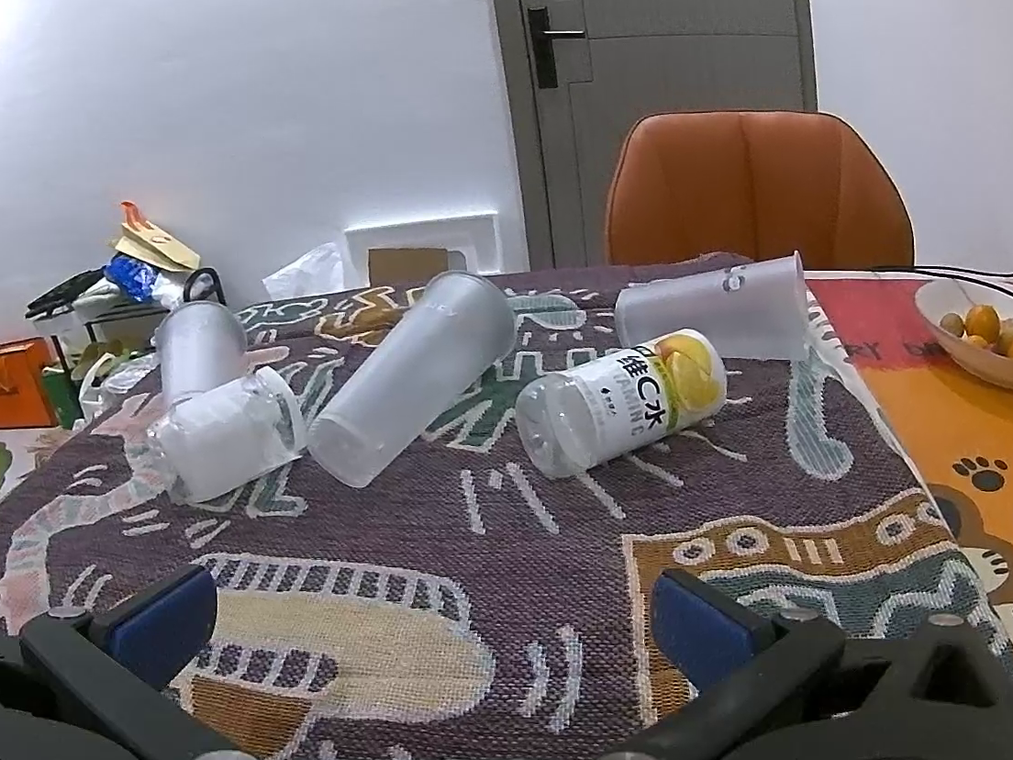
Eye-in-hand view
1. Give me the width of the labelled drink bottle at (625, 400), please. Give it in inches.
about 2.3 inches
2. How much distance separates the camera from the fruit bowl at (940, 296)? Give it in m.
about 0.501 metres
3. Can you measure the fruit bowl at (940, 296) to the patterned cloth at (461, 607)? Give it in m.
about 0.532 metres
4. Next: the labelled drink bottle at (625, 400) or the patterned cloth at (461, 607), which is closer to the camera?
the patterned cloth
